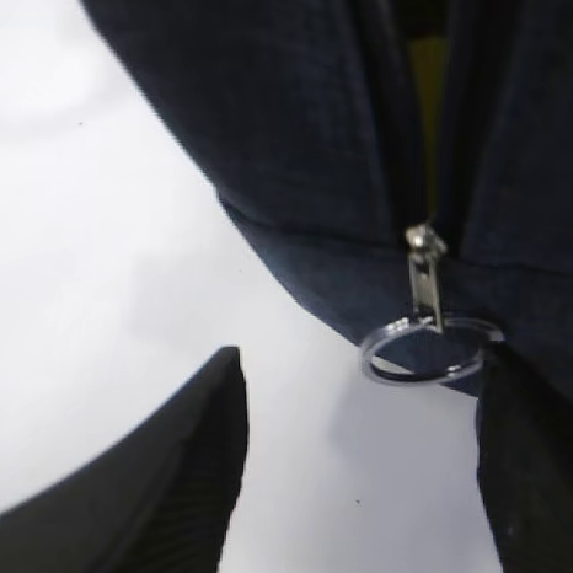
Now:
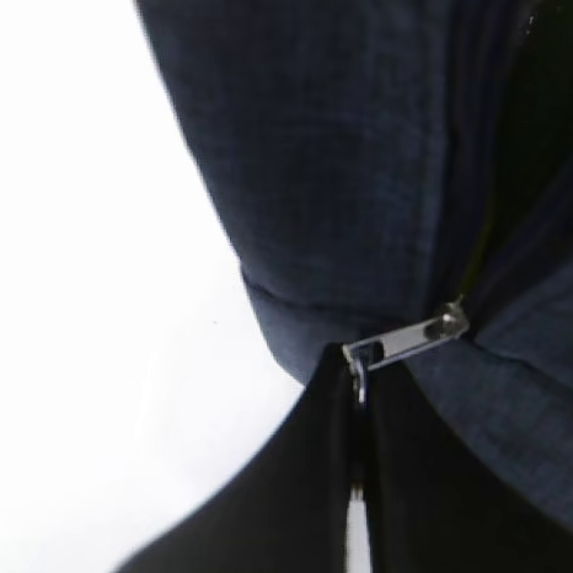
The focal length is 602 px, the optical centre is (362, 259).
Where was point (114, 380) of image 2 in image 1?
[135, 346]
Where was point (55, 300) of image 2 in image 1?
[76, 274]
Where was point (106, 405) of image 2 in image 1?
[129, 370]
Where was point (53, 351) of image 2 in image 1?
[76, 322]
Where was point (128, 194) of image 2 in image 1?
[138, 165]
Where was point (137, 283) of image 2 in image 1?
[151, 250]
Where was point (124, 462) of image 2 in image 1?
hidden
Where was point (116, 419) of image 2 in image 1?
[139, 384]
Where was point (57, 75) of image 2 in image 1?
[65, 58]
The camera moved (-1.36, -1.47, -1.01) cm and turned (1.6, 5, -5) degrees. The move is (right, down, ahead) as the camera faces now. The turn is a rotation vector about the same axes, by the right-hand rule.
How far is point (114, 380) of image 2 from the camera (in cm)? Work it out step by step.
Match in image 1: (135, 346)
Lens distortion: small
With the camera's turn undone = (135, 346) rotated by (-1.6, -5, 5) degrees = (64, 344)
Parallax in x = 64 - 114 = -50 px
Pixels from centre = 64 - 362 = -298 px
Depth = (focal length × move right - pixels from centre × move ahead) / parallax = (602 × (-1.36) - (-298) × (-1.01)) / (-50) = (-818.72 - 300.98) / (-50) = -1119.7 / (-50) = 22.4 cm
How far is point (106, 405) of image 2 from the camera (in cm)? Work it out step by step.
Match in image 1: (129, 370)
Lens distortion: small
With the camera's turn undone = (129, 370) rotated by (-1.6, -5, 5) degrees = (55, 368)
Parallax in x = 55 - 106 = -51 px
Pixels from centre = 55 - 362 = -307 px
Depth = (focal length × move right - pixels from centre × move ahead) / parallax = (602 × (-1.36) - (-307) × (-1.01)) / (-51) = (-818.72 - 310.07) / (-51) = -1128.79 / (-51) = 22.1 cm
